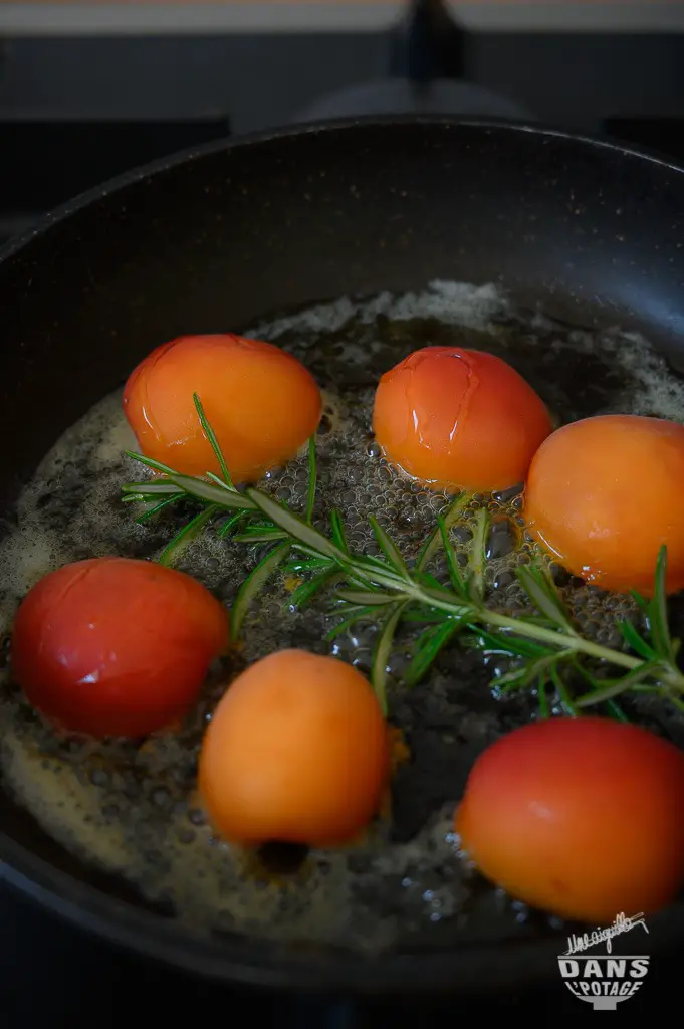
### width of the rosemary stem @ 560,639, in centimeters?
0.3

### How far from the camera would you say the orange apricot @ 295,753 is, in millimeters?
303

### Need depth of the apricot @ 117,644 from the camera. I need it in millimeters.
321

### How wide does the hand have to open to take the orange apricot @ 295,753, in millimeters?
44

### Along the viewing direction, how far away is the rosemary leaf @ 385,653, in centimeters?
32.7

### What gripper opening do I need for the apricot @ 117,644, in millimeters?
40

